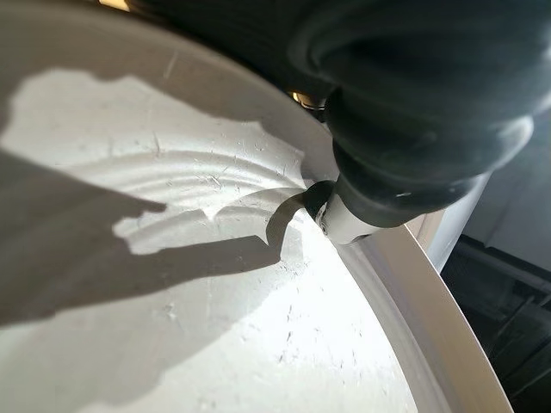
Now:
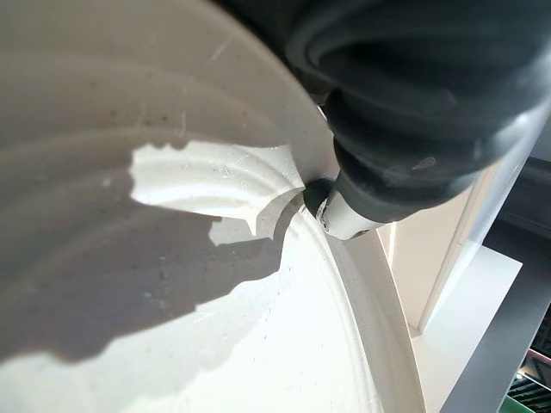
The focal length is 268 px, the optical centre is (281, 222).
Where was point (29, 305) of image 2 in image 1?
out of view
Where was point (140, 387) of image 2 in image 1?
out of view
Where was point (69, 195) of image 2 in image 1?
out of view
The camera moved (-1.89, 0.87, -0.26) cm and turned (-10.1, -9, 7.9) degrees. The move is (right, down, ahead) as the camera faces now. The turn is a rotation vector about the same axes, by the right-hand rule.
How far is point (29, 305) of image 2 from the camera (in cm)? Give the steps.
In image 1: out of view, so can't triangulate
Depth by eye: about 5.2 cm
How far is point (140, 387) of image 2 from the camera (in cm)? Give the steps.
In image 1: out of view, so can't triangulate
Depth by eye: about 6.5 cm
